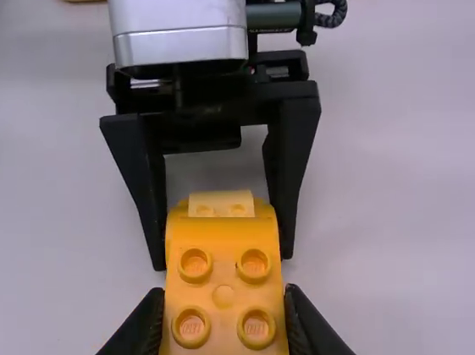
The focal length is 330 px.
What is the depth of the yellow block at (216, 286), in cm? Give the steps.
Real size ≈ 3.2 cm
Edges: (166, 286), (283, 286)
Size in pixels = 283 - 166 = 117 px
Distance from the camera = focal length × real size / size in pixels = 330 × 3.2 / 117 = 9.0 cm
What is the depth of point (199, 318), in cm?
8.6
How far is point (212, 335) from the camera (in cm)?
8.4
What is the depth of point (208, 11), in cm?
9.6
